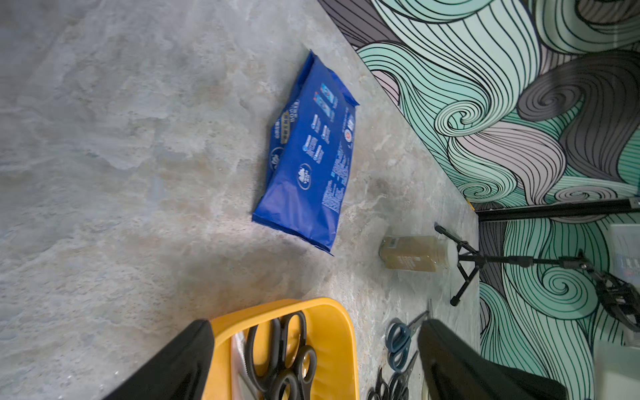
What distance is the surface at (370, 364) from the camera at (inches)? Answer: About 13.3 in
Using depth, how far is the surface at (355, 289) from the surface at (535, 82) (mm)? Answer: About 500 mm
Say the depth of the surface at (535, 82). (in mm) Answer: About 426 mm
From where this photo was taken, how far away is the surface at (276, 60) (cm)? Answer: About 28.4 cm
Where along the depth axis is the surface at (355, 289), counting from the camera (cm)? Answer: About 33.4 cm
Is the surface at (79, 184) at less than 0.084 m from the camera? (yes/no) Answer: No
